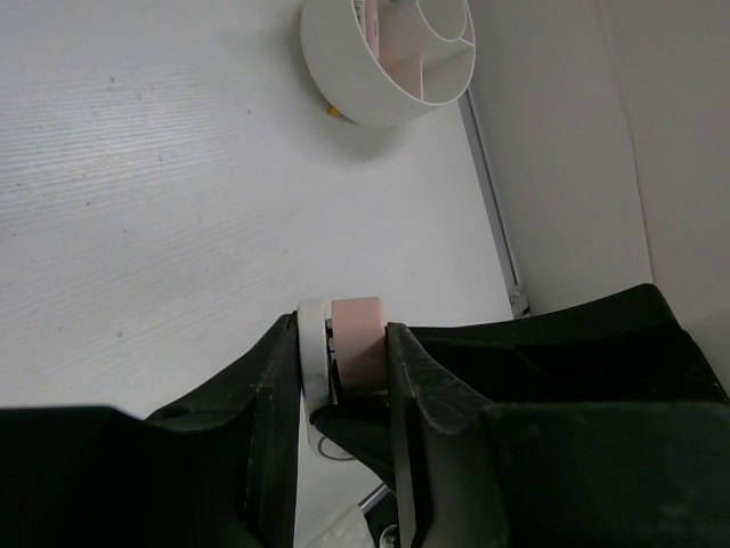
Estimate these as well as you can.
point (416, 166) observed depth (inches) = 19.6
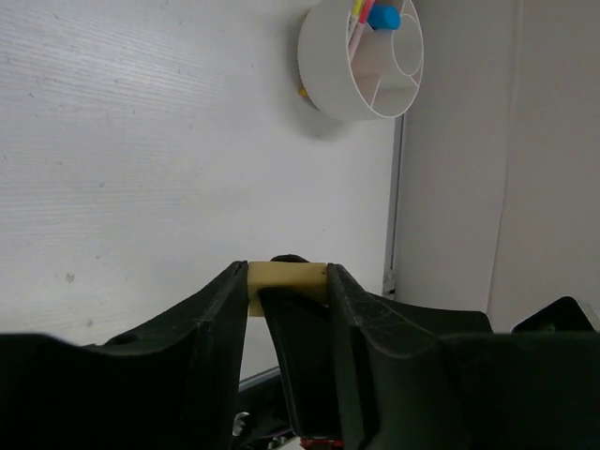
point (387, 330) observed depth (inches) = 3.1
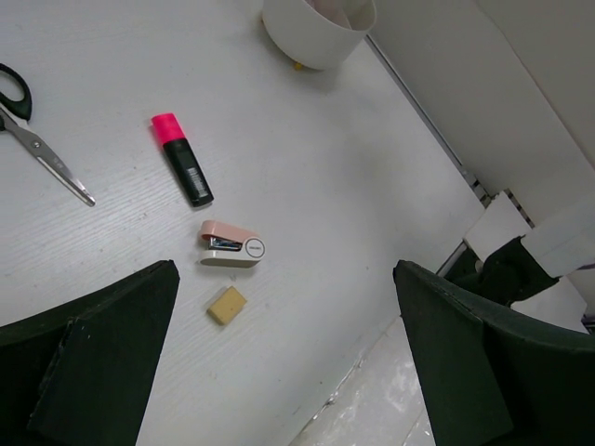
point (367, 414) observed depth (inches) = 15.1
